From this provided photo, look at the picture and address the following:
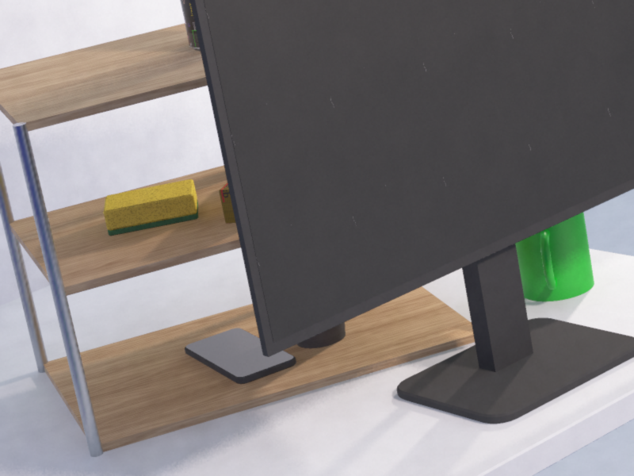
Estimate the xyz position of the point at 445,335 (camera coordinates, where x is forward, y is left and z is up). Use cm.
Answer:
(228.1, -14.0, -10.7)

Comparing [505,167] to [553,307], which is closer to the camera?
[505,167]

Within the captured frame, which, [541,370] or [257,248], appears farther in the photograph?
[541,370]

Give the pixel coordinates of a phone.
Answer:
(238, 356)

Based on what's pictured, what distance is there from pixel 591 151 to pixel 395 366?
0.31m

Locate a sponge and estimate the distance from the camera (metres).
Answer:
(150, 207), 2.251 metres

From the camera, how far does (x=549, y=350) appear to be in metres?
2.18

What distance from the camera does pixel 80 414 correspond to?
2.26 m

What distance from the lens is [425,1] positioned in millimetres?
2018

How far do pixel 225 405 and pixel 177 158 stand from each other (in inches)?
28.19

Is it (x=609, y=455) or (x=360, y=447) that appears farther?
(x=609, y=455)

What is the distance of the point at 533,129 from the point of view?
2.13 m

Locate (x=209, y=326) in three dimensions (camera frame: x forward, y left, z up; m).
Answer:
(2.453, 0.126, -0.104)

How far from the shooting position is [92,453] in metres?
2.16

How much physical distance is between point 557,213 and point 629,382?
197 millimetres

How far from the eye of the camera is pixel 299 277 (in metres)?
1.97

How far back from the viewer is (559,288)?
2342 millimetres

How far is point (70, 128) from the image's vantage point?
8.994 feet

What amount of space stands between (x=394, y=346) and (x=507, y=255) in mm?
202
